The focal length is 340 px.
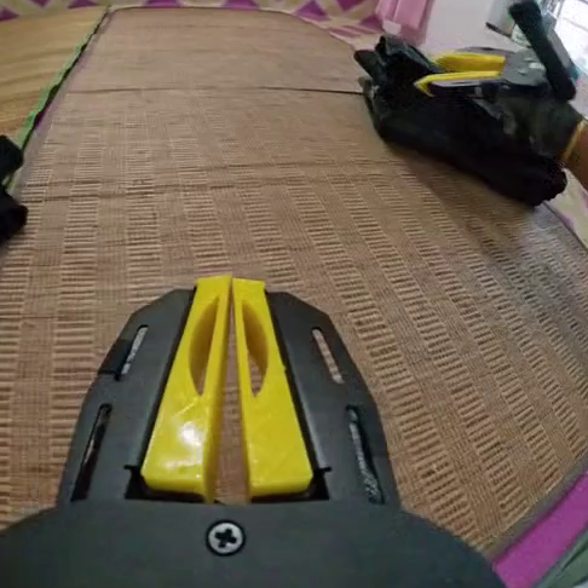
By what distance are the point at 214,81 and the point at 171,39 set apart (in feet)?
1.52

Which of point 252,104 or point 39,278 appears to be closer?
point 39,278

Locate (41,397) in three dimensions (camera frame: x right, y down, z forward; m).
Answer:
(-0.202, 0.088, 0.220)

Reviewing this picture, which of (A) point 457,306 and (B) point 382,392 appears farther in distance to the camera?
(A) point 457,306

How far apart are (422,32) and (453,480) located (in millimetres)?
2236

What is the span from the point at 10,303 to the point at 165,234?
182mm

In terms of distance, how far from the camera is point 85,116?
1.568 feet

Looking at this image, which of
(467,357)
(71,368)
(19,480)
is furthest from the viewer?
(467,357)

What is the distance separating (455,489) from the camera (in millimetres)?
258

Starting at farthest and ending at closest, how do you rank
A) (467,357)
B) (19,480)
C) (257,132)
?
1. (257,132)
2. (467,357)
3. (19,480)

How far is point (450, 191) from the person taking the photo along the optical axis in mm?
545

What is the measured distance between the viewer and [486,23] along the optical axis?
123.0 cm

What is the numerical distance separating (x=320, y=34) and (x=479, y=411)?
5.234 feet

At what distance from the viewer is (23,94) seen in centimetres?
49.0

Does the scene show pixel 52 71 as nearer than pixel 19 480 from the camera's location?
No

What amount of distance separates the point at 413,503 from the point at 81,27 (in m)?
1.63

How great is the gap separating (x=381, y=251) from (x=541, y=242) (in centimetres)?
36.4

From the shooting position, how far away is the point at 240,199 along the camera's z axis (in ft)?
1.35

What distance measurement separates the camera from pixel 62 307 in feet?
0.89

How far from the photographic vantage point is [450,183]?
0.56 metres

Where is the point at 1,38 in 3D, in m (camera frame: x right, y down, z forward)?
(-1.133, -1.038, 0.776)

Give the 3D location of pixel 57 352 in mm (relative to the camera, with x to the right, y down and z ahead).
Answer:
(-203, 54, 246)

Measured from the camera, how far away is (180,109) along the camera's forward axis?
0.54 m
